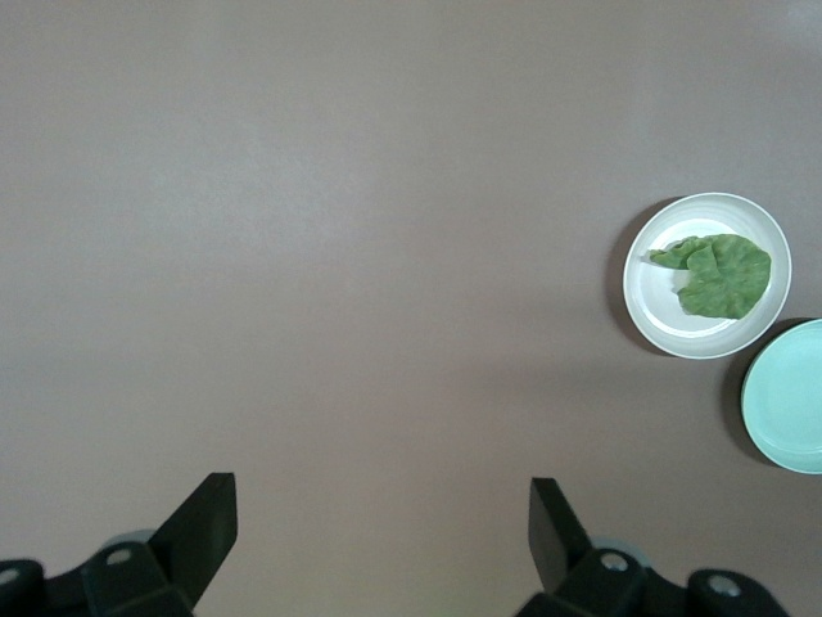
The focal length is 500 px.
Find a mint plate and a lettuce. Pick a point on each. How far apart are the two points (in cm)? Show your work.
Mint plate: pixel (786, 399), depth ≈ 62.6 cm
Lettuce: pixel (723, 273), depth ≈ 59.5 cm
Offset across the image ≈ 18.6 cm
Depth offset = 62.6 − 59.5 = 3.1 cm
Straight-line distance = √(offset across the image² + depth offset²) = √(18.6² + 3.1²) = 18.9 cm
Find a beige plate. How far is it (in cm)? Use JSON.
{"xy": [654, 302], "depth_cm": 61.1}
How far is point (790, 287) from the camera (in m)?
0.61
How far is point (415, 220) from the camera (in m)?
0.61
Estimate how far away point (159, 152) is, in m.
0.60
